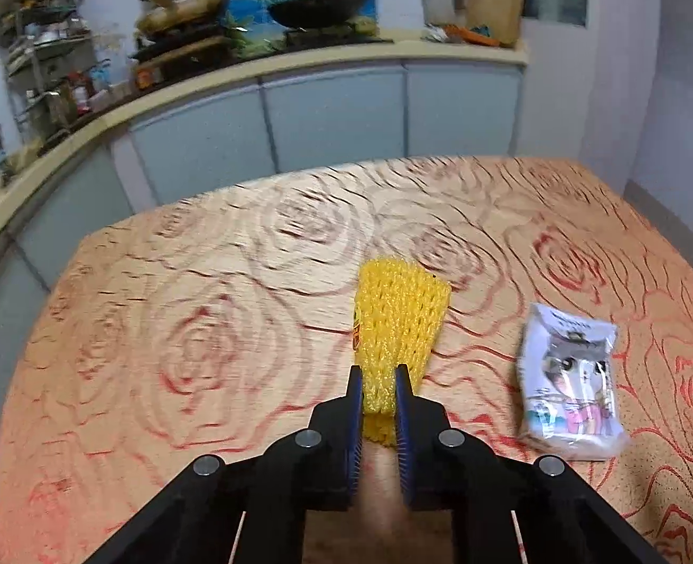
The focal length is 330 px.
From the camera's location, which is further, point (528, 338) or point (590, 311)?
point (590, 311)

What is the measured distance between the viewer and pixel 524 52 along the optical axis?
670 millimetres

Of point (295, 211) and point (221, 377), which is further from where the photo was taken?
point (295, 211)

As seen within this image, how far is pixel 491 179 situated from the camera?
0.945ft

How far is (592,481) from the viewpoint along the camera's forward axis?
0.10m

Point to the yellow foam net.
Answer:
[399, 327]

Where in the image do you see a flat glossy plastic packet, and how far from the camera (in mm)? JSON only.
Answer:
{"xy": [571, 380], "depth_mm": 110}

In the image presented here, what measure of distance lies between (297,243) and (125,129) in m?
0.76

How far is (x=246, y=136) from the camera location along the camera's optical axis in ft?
2.44

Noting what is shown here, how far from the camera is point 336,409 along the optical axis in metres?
0.09

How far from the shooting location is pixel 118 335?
0.637ft

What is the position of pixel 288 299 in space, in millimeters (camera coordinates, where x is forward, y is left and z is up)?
(200, 36, -11)

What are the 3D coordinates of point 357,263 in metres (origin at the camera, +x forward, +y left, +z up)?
(0.217, -0.007, 0.012)

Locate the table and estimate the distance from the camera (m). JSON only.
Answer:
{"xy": [216, 327], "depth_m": 0.190}

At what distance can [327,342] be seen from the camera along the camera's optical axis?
6.87 inches

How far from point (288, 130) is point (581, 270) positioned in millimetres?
754

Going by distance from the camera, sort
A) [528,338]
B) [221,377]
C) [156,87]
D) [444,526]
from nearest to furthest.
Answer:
[444,526]
[528,338]
[221,377]
[156,87]

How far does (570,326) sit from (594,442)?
0.191ft

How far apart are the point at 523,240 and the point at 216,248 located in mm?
239

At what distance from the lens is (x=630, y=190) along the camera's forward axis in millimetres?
1512
